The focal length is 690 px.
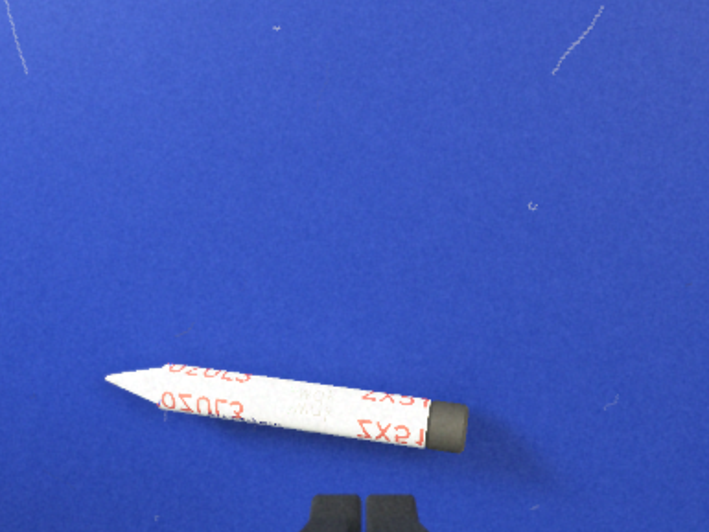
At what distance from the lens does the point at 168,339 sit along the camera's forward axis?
19.1cm

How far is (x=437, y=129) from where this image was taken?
0.523 ft

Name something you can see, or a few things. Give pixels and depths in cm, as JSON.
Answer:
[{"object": "marker", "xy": [302, 405], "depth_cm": 17.6}]

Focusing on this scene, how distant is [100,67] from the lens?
17.0cm

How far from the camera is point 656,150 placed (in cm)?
15.2

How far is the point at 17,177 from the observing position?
18.4cm

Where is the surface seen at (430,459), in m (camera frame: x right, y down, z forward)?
(0.021, 0.054, 0.187)

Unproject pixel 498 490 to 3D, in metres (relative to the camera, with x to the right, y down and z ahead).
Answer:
(0.040, 0.063, 0.186)

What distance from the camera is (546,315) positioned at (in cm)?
16.8

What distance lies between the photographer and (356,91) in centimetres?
16.0

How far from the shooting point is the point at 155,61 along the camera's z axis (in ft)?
0.549
